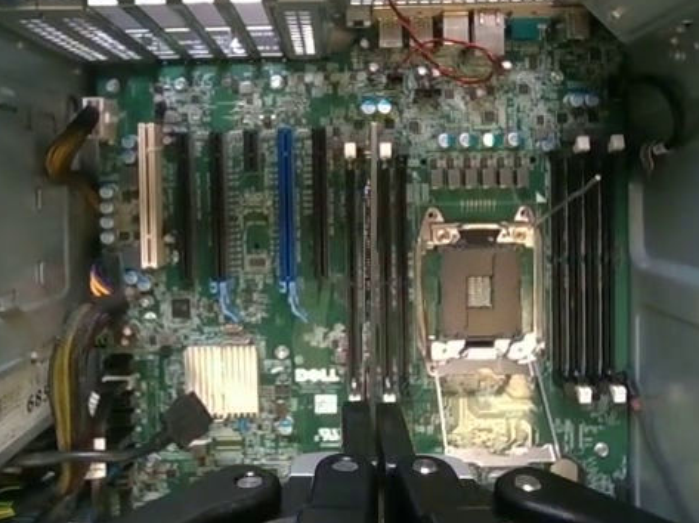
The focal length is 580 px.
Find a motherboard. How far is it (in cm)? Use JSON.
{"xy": [302, 274], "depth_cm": 35.9}
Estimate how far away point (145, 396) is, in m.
0.36
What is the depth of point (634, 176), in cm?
34.8
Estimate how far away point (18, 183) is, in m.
0.28
